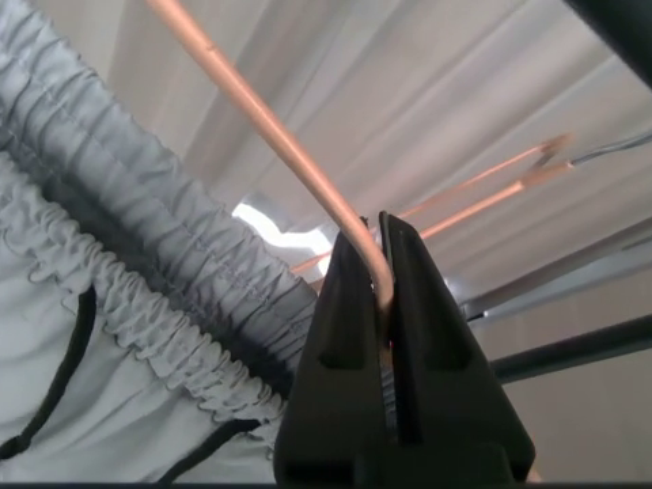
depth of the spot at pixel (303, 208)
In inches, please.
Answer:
48.0 in
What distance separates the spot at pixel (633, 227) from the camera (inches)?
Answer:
46.8 in
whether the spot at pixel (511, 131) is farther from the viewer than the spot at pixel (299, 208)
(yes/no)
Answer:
no
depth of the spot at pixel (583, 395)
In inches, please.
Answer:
43.5 in
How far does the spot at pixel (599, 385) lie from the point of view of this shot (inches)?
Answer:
42.6 in
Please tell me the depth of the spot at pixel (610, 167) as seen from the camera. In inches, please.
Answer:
43.8 in
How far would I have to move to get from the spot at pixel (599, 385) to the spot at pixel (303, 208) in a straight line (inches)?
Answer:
35.1 in
